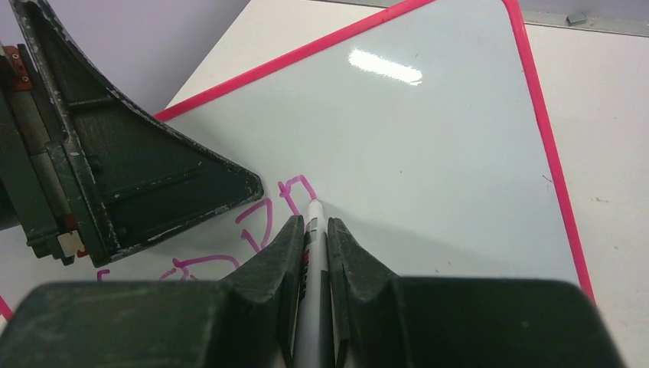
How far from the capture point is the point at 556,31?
387 millimetres

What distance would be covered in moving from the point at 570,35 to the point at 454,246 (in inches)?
13.82

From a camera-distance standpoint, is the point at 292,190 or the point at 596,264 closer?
the point at 292,190

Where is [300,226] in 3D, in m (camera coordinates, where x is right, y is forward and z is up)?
(-0.008, 0.129, -0.017)

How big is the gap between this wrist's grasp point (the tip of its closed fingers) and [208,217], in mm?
55

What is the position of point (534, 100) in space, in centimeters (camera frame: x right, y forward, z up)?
(11.1, 17.2, 4.4)

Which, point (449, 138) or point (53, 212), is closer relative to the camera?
point (53, 212)

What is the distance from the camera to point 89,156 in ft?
0.433

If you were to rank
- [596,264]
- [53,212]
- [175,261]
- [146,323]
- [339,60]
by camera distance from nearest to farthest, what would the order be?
[146,323], [53,212], [339,60], [175,261], [596,264]

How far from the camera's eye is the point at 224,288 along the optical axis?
0.036m

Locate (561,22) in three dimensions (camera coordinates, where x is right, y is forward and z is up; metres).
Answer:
(0.293, 0.401, 0.197)

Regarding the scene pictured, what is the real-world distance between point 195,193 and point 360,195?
0.087 m

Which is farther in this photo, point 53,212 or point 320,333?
point 53,212

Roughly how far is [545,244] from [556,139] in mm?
189

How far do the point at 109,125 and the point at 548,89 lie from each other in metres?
0.407

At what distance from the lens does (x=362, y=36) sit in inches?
6.65

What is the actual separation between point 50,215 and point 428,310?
6.00 inches

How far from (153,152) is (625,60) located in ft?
1.501

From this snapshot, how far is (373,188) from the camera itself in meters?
0.185

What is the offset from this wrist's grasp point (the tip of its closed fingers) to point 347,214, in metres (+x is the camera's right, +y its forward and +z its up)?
(0.017, 0.040, 0.001)

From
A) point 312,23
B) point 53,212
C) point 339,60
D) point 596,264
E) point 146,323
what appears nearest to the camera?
point 146,323

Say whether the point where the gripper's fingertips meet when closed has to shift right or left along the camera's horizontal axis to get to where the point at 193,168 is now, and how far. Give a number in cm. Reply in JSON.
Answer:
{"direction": "left", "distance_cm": 6.0}

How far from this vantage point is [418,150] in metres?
0.178

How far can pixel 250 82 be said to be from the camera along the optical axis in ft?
0.574

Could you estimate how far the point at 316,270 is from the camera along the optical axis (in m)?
0.106

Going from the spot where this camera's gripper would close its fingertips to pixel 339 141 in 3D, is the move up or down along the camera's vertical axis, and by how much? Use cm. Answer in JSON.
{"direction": "up", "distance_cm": 4.1}

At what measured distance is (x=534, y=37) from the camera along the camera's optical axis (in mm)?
393
